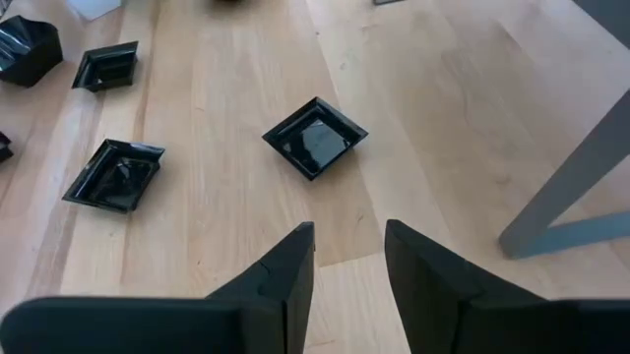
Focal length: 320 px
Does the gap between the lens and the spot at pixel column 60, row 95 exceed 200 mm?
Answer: yes
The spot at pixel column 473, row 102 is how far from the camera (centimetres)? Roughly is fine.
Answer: 28
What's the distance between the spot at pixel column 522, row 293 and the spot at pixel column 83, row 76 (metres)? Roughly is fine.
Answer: 0.42
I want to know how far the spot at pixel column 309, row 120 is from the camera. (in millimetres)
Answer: 280
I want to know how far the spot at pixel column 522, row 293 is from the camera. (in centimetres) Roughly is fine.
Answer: 6
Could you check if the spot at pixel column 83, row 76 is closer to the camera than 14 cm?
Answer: no
